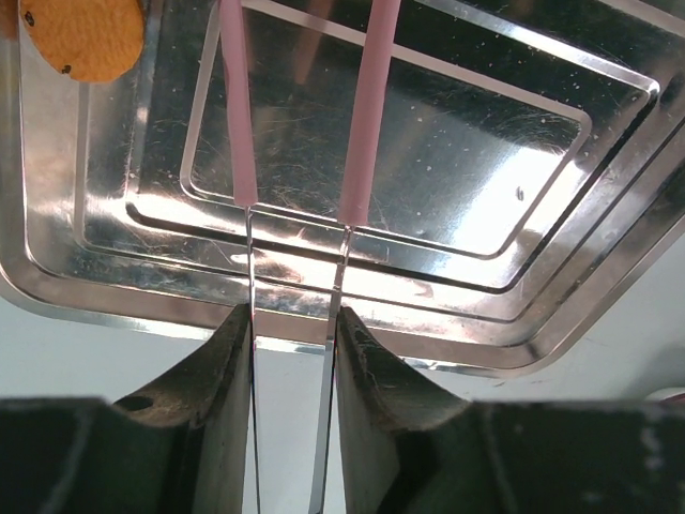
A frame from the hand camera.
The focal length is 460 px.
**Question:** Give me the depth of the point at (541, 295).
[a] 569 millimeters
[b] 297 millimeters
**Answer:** [b]

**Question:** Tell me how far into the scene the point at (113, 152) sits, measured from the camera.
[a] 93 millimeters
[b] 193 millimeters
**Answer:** [b]

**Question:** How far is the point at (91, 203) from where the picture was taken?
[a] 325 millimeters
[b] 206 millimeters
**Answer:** [b]

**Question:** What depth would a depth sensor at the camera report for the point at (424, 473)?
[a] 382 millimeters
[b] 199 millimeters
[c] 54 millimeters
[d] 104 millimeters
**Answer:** [c]

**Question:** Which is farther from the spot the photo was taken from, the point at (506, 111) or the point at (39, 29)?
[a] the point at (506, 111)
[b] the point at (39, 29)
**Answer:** [a]

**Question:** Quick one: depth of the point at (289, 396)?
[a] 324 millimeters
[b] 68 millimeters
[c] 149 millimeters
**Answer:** [a]

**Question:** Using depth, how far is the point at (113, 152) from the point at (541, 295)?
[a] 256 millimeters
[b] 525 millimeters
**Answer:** [a]

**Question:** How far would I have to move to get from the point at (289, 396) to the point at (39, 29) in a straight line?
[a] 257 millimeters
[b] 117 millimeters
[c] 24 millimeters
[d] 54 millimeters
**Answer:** [a]

